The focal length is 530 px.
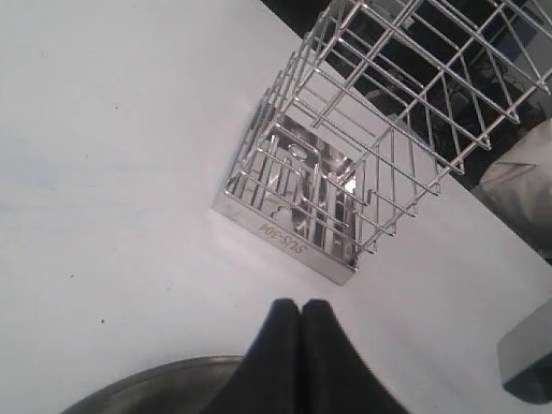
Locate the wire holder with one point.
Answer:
(349, 168)

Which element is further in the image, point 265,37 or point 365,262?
point 265,37

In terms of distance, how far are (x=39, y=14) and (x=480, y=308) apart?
38.9 centimetres

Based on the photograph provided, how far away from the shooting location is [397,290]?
369mm

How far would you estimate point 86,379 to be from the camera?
0.648 feet

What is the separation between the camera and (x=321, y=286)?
321 mm

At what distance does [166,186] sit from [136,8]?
0.218 meters

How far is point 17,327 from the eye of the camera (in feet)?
0.647

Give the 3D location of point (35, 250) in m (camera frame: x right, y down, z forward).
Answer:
(-0.099, 0.018, 0.225)

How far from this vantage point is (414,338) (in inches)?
13.28

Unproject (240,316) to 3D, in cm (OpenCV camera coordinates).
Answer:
(-1.8, 5.4, 26.4)

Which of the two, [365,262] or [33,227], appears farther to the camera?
[365,262]

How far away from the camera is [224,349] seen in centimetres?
24.4

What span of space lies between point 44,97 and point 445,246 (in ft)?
1.125

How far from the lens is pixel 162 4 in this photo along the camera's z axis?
485 millimetres

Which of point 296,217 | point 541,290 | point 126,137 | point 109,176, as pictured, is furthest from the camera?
point 541,290

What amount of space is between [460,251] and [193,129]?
27.0cm

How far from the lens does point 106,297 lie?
0.228m
